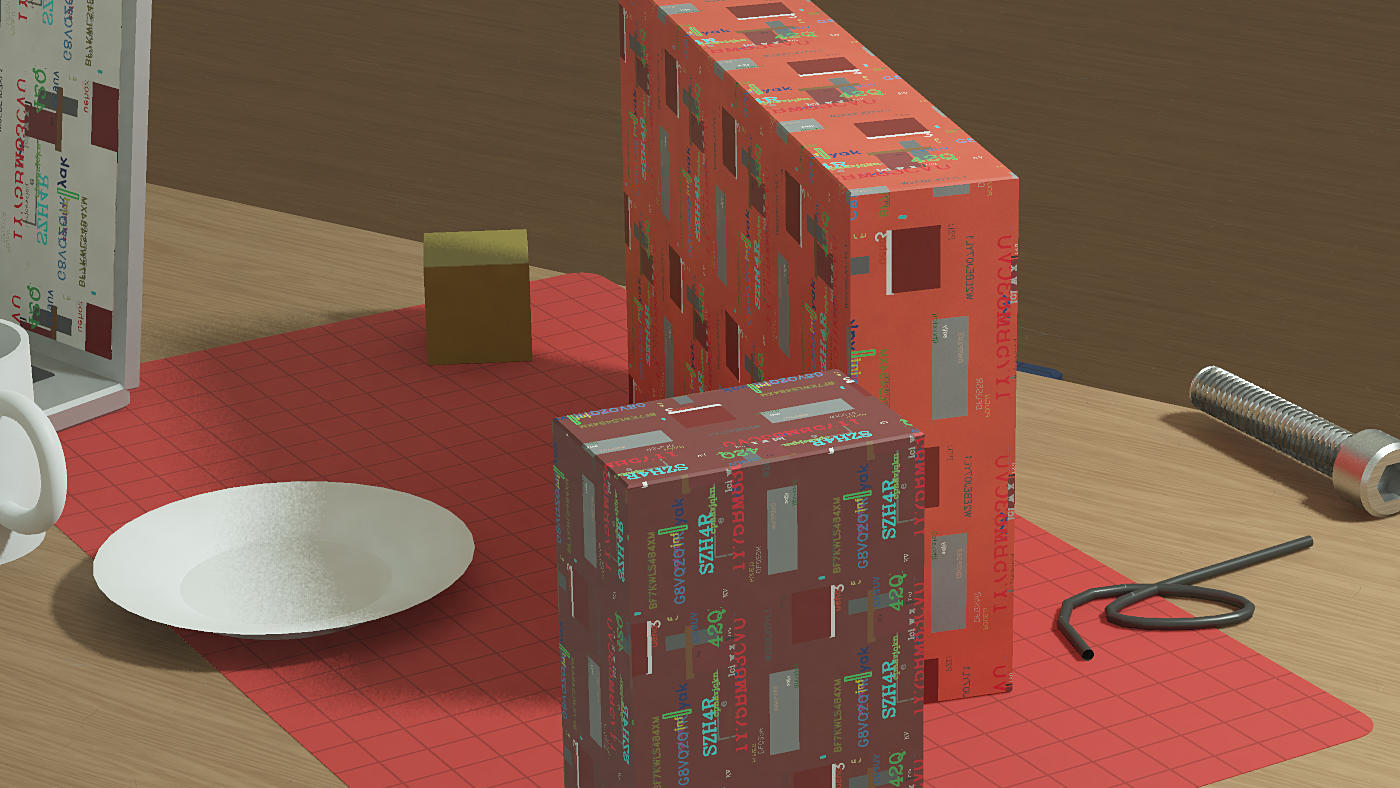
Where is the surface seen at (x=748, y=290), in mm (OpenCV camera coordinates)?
(18, -38, 1417)

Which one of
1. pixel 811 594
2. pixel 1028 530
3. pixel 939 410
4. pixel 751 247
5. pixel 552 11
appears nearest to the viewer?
pixel 811 594

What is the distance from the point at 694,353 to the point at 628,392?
0.468 feet

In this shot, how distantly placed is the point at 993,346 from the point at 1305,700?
0.566 ft

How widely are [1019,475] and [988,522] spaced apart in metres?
0.217

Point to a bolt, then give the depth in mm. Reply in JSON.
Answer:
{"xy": [1307, 439], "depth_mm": 1529}

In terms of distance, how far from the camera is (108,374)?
5.371ft

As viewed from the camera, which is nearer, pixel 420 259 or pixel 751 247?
pixel 751 247

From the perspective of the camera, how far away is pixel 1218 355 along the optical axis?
3611mm

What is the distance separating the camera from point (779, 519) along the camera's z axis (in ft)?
3.664

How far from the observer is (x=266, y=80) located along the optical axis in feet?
14.793

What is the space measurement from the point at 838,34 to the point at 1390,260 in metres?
2.477

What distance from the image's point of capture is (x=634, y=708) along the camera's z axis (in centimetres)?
111.8

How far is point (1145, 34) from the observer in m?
4.624

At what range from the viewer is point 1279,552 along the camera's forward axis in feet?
4.816

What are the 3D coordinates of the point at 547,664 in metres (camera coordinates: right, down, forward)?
(-0.055, 0.098, 1.393)

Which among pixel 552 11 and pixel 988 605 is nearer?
pixel 988 605

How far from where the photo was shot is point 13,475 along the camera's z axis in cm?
148.0
